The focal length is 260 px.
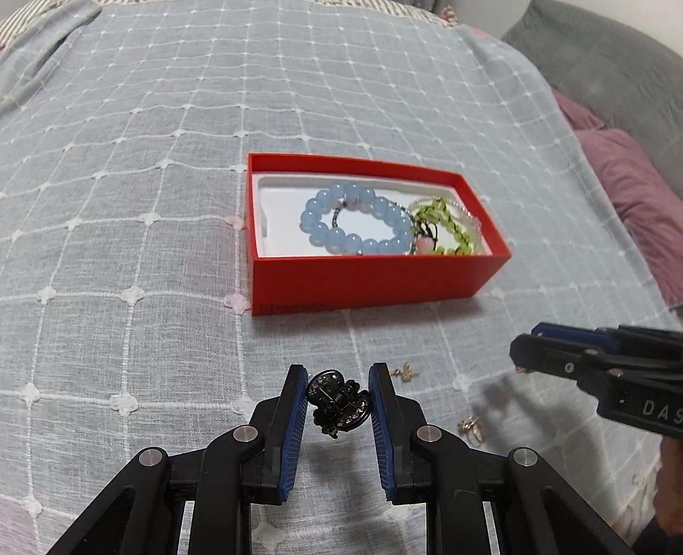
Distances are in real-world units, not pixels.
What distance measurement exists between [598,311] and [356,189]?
32.8 cm

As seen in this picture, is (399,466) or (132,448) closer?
(399,466)

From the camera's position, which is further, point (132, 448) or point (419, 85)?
point (419, 85)

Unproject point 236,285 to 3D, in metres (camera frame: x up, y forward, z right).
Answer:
(0.001, 0.199, -0.070)

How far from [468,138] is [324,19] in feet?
1.596

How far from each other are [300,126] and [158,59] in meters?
0.427

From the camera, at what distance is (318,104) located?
392 millimetres

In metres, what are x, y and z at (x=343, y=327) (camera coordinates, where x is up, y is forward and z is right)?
(-0.027, 0.203, 0.001)

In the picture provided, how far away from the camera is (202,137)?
0.926ft

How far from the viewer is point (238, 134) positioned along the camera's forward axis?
298mm

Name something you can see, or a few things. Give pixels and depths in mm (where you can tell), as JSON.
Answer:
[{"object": "black rhinestone hair clip", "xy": [337, 403], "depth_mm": 115}, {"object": "green bead bracelet", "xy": [444, 226]}, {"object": "red box", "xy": [376, 279], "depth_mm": 190}, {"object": "small gold earring", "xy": [406, 371], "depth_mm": 194}, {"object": "blue bead bracelet", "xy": [354, 224]}, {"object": "purple pillow", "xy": [632, 192]}]

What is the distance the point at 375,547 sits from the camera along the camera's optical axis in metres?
0.122

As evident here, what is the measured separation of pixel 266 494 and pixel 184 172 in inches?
10.64

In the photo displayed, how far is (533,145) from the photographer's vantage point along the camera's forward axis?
0.526 meters

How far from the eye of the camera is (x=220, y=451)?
7.0 cm

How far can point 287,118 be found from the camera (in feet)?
1.125

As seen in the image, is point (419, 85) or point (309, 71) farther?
point (419, 85)

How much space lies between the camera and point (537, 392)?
206mm
